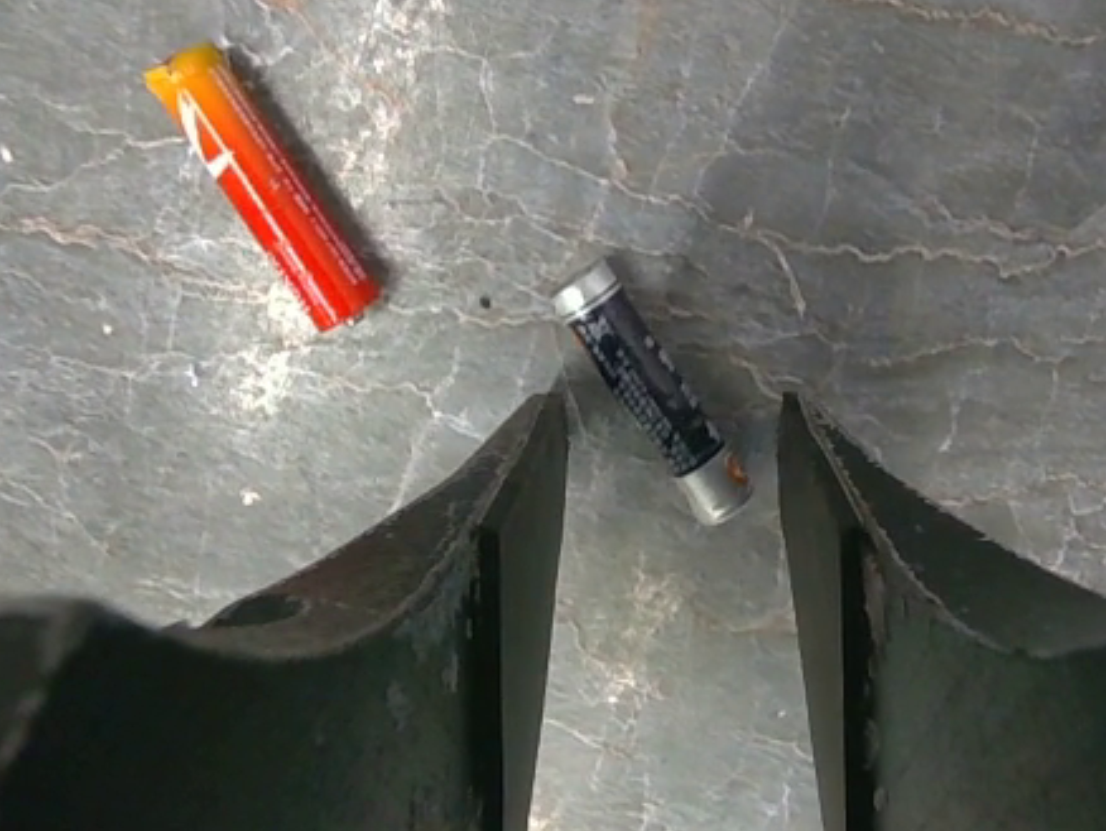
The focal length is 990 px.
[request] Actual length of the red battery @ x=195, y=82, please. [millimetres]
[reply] 42
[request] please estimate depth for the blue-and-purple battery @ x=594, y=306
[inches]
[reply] 5.7
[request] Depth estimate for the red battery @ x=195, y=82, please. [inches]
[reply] 5.3
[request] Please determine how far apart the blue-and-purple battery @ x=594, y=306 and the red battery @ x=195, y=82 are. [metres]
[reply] 0.063
